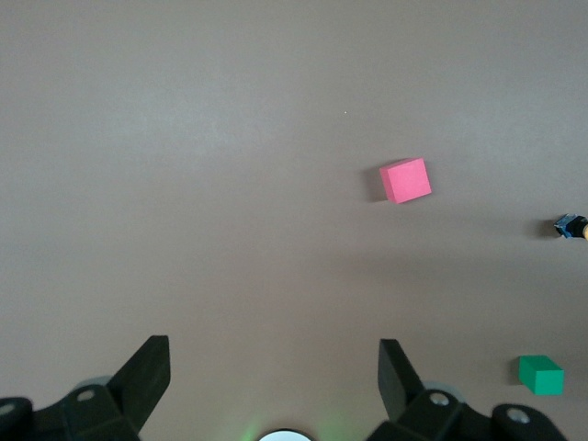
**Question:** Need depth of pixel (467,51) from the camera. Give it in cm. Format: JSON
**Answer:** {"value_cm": 59.1}

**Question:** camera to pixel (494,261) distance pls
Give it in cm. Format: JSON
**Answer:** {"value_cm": 65.4}

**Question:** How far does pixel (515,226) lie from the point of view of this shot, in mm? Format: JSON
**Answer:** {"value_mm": 642}

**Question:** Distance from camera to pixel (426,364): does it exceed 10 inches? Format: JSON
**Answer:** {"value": true}

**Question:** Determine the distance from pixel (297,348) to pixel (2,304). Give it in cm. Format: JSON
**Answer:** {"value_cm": 58.0}

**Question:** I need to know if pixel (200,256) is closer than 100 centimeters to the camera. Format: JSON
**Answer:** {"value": true}

